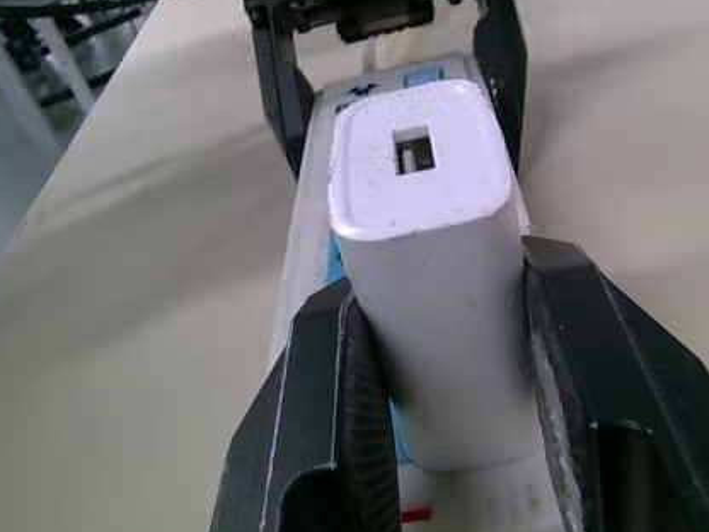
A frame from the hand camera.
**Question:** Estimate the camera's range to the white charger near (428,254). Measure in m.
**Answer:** Approximately 0.079 m

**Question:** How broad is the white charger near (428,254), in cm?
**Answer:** Approximately 2.1 cm

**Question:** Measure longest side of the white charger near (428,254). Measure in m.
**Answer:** Approximately 0.057 m

